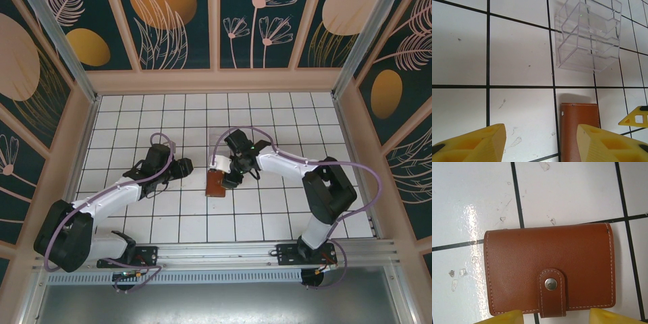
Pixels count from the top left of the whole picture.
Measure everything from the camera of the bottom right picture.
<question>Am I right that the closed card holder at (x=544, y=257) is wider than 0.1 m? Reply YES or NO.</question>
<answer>NO</answer>
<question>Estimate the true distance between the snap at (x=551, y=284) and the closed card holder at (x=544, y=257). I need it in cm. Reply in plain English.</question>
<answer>The closed card holder at (x=544, y=257) lies at a distance from the snap at (x=551, y=284) of about 2 cm.</answer>
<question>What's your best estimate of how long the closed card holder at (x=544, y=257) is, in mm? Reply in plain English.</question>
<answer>The object referred to as the closed card holder at (x=544, y=257) is roughly 107 mm long.</answer>
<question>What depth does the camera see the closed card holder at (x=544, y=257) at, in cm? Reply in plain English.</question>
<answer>The camera sees the closed card holder at (x=544, y=257) at a depth of 13 cm.</answer>
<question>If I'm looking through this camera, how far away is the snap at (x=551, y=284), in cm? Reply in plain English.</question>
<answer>The snap at (x=551, y=284) appears at a camera distance of 12 cm.</answer>
